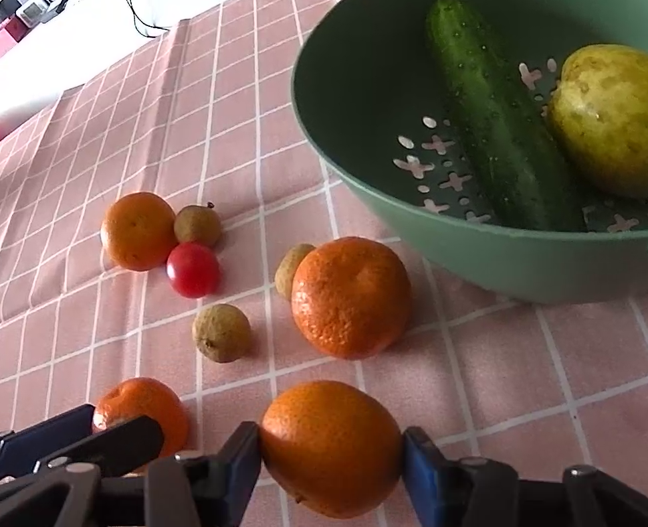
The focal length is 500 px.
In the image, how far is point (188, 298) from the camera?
24.2 cm

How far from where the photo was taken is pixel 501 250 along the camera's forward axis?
11.9 centimetres

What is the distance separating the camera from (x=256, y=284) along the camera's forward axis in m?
0.24

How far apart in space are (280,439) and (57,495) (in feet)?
0.21

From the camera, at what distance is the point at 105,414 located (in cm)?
18.2

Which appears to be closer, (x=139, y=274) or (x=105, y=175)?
(x=139, y=274)

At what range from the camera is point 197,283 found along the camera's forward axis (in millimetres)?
237

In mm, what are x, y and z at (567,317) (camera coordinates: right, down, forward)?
(92, 19, 174)

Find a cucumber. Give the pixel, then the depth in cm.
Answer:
(495,115), 18.1 cm

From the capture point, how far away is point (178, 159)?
0.33 m

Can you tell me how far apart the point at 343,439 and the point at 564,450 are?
0.277ft

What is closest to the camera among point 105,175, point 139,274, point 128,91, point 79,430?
point 79,430

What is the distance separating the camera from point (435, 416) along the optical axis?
0.17 m

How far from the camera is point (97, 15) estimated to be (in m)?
1.42

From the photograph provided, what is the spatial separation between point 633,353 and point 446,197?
0.11 metres

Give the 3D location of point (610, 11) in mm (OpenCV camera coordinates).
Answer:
(141, -131, 199)

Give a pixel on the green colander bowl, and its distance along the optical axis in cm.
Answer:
(314,88), 18.9 cm

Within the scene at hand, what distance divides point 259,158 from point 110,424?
17.4cm

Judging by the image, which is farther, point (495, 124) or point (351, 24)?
point (351, 24)

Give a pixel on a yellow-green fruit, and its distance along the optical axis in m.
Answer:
(625, 122), 0.152 m
